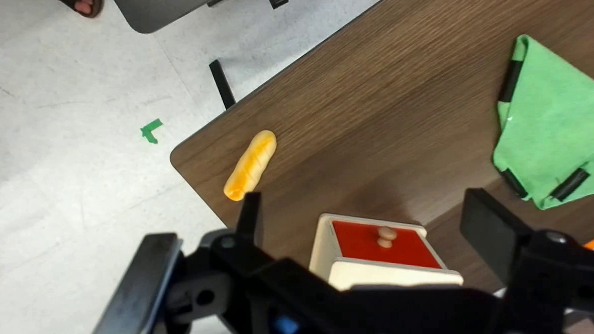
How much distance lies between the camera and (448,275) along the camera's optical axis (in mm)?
408

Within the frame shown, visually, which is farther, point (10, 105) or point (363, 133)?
point (10, 105)

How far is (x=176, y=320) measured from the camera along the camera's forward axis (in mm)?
107

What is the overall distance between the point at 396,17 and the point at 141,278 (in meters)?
0.402

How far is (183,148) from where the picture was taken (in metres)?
0.461

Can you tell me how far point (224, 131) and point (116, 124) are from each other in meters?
0.798

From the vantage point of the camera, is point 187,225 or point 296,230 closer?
point 296,230

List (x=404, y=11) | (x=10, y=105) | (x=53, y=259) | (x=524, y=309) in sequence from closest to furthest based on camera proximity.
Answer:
1. (x=524, y=309)
2. (x=404, y=11)
3. (x=10, y=105)
4. (x=53, y=259)

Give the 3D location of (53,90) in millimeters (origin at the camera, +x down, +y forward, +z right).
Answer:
(-221, 1074, -702)

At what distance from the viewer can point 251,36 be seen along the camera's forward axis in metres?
1.023

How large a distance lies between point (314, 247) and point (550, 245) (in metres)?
0.416

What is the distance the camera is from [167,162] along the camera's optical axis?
1.152 m

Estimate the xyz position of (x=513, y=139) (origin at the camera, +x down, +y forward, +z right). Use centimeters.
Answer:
(-3.5, 46.5, 27.6)

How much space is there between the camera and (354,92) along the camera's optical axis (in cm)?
44.1

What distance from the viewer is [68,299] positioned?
4.436 feet

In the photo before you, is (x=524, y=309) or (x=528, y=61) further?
(x=528, y=61)

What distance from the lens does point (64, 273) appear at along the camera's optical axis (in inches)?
51.66

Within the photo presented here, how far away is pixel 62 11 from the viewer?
3.285 feet

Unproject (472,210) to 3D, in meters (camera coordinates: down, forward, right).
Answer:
(0.018, 0.153, 0.073)

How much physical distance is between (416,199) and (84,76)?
99.7 centimetres

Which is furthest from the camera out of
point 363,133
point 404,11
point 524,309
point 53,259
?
point 53,259

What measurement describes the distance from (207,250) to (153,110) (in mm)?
1073

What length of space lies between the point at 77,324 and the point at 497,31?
1.619m
